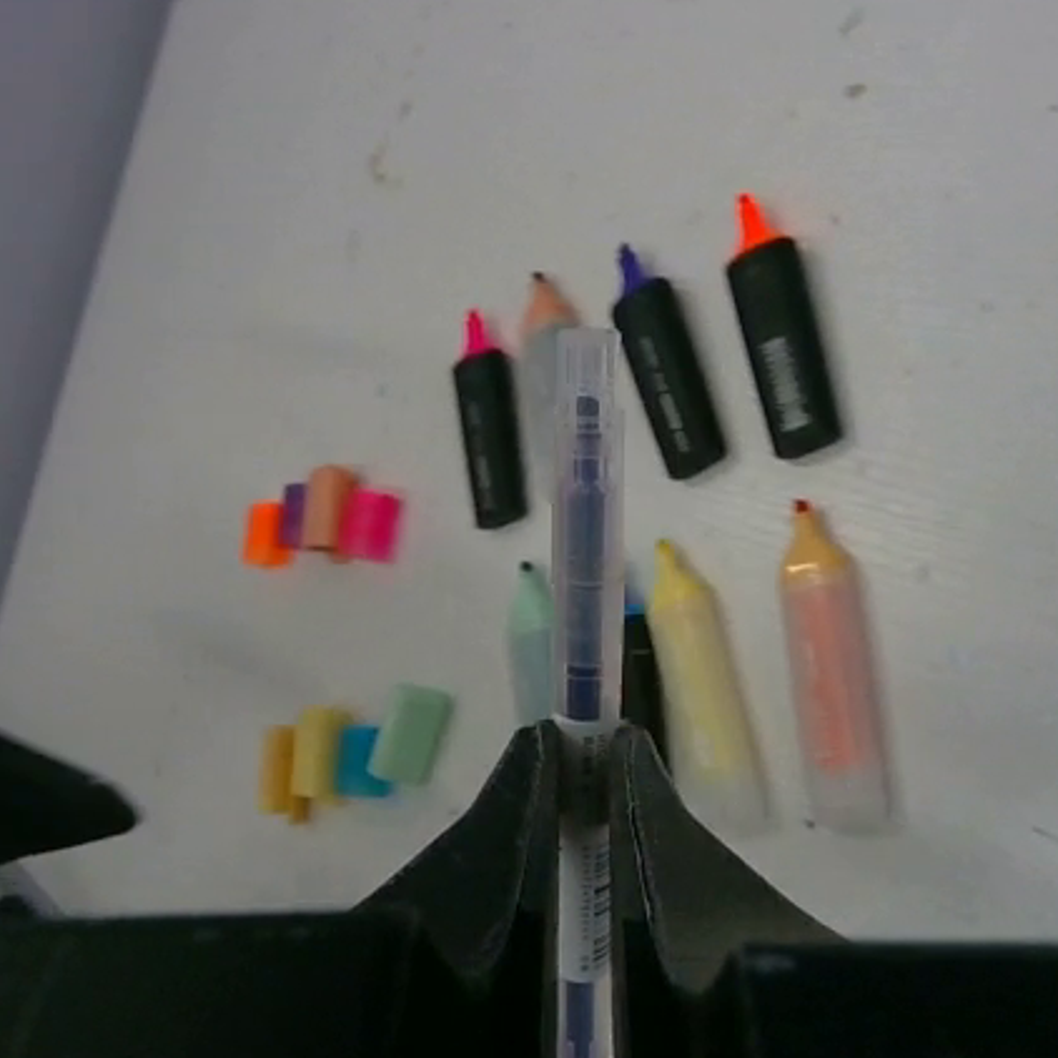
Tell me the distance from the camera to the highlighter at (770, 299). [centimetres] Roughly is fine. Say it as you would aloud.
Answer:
thirty-three centimetres
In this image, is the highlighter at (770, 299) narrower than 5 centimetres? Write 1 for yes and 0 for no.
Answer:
1
